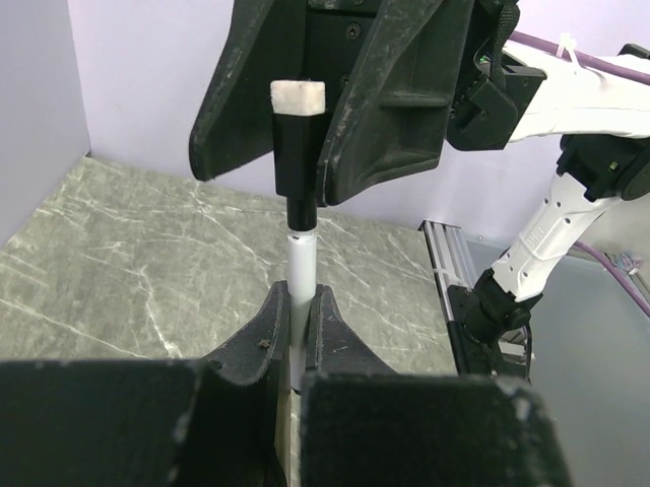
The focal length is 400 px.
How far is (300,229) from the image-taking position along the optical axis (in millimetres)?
117

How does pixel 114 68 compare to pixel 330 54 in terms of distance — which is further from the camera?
pixel 114 68

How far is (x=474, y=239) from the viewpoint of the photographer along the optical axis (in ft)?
2.962

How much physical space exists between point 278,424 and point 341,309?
596 mm

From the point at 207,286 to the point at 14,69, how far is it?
0.393 m

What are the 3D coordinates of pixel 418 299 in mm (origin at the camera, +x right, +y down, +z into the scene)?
(172, 97, 720)

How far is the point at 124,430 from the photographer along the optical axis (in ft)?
0.100

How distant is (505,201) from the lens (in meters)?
0.863

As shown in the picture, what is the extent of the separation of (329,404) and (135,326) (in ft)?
1.896

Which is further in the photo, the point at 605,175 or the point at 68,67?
the point at 68,67

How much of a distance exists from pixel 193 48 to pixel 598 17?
25.27 inches

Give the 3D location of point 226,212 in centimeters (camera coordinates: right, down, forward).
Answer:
(-18.2, -6.3, 74.9)

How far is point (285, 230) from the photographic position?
755 mm

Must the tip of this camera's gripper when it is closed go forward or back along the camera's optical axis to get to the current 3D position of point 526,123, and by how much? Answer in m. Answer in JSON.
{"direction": "forward", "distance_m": 0.140}

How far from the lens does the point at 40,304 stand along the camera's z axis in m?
0.525

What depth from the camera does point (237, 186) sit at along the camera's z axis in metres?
0.828

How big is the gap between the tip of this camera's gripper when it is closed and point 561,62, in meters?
0.269

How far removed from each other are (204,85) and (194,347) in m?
0.450

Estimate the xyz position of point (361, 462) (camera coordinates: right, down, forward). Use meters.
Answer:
(0.003, 0.016, 0.029)

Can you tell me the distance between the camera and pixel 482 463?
0.096 feet

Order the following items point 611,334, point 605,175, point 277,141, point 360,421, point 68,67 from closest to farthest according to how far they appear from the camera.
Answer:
point 360,421 < point 277,141 < point 605,175 < point 68,67 < point 611,334

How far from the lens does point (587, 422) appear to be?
0.624m

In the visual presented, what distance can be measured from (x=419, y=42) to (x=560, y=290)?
87.0cm

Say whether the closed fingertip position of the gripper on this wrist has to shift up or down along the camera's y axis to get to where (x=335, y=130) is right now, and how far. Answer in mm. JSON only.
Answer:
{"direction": "up", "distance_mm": 45}

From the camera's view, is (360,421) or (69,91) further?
(69,91)

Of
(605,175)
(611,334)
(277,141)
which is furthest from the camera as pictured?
(611,334)

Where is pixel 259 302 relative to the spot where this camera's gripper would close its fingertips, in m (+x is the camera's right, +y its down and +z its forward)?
(-0.094, 0.071, 0.472)
